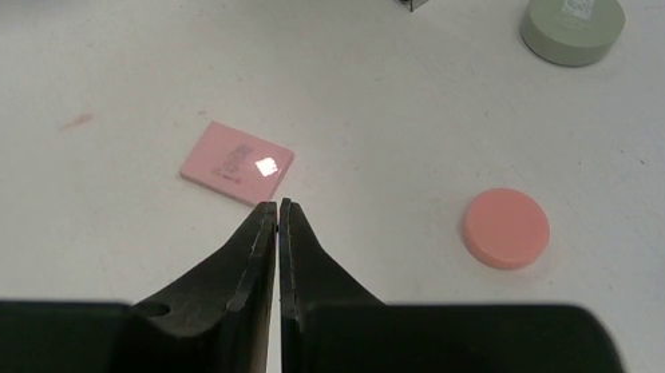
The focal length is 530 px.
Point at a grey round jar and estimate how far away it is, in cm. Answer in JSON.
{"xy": [572, 23], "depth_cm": 42.4}
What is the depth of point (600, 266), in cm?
35.0
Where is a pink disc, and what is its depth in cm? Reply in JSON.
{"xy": [506, 227], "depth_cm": 35.3}
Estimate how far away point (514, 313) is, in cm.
3.4
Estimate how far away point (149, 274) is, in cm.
37.1
